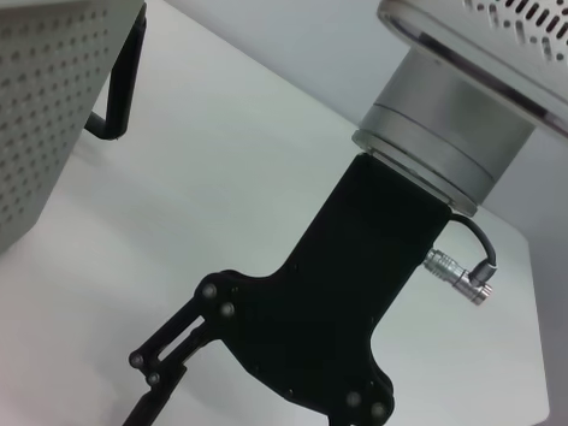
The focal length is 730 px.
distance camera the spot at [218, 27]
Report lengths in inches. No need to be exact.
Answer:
36 in
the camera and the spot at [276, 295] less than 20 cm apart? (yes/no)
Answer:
no
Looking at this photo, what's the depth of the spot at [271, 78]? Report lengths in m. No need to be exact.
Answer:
0.86 m
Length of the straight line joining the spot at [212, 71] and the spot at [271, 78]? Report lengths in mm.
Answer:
109 mm
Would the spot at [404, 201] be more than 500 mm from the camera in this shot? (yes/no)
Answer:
no
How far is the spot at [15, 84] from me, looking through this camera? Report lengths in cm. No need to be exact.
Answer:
26 cm
